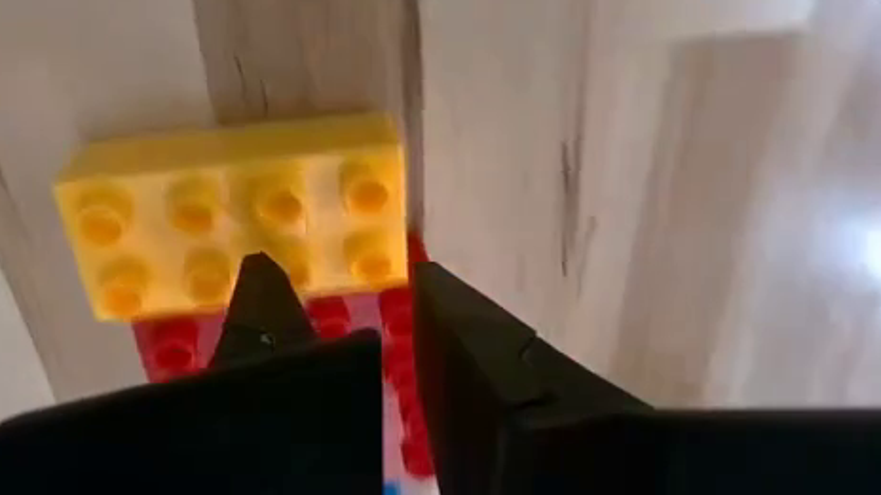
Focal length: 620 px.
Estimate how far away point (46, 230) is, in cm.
13.4
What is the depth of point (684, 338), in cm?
17.7
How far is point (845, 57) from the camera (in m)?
0.142
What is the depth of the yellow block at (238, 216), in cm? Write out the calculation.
Real span: about 6.4 cm
Edge pixels: (68, 236), (405, 197)
Span in pixels = sqrt((405 - 68)^2 + (236 - 197)^2) = 339 px
Distance from the camera = focal length * real span / span in pixels = 620 * 6.4 / 339 = 11.7 cm
